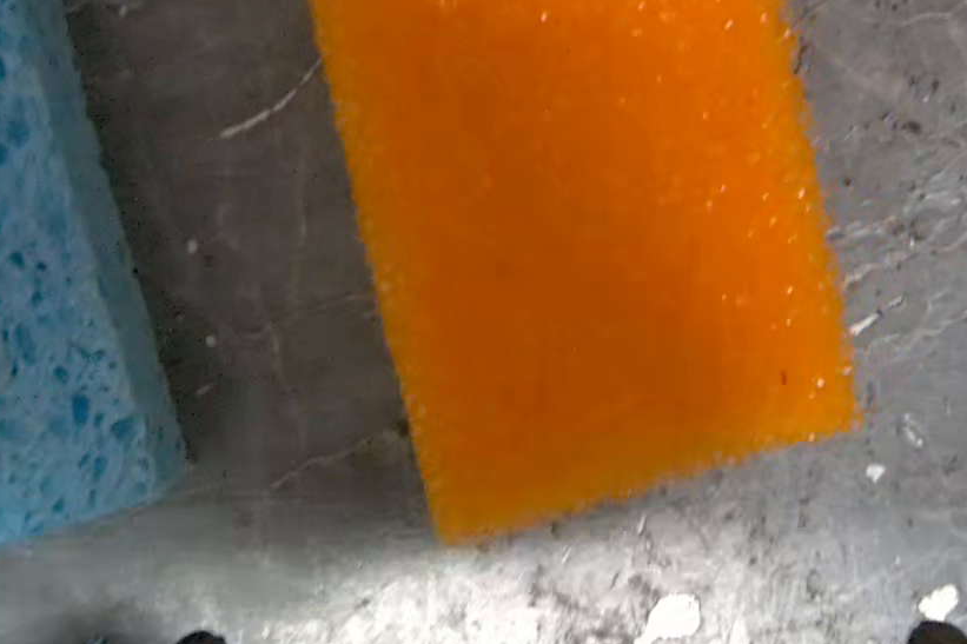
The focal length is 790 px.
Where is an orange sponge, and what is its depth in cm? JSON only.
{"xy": [550, 80], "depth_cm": 11.4}
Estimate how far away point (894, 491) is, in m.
0.146
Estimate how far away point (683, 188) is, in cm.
11.8
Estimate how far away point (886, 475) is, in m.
0.146
